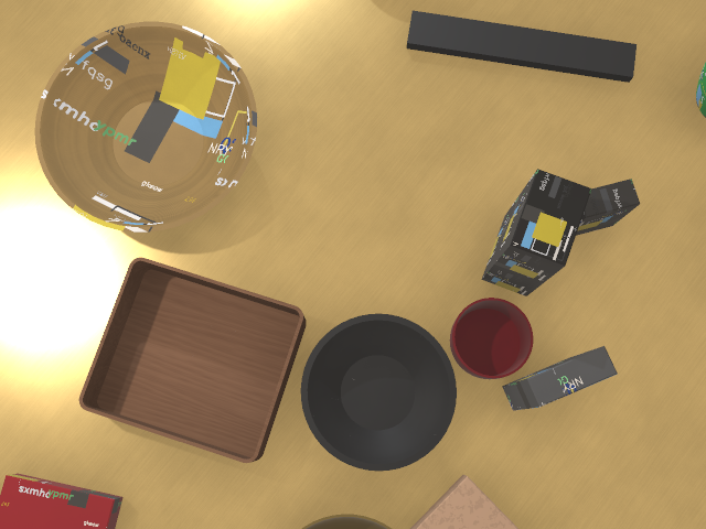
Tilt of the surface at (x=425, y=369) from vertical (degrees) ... 47
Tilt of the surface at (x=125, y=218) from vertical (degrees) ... 43
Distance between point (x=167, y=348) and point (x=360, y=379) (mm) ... 140
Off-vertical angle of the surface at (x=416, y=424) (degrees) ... 47
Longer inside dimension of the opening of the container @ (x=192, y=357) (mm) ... 121
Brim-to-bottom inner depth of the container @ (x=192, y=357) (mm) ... 32
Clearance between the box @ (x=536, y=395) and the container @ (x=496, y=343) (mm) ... 5
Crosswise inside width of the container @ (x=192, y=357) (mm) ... 105
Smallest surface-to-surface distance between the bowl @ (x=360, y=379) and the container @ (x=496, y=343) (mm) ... 5
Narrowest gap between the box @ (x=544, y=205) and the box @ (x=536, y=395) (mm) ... 52
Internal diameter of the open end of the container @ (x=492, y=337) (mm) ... 52
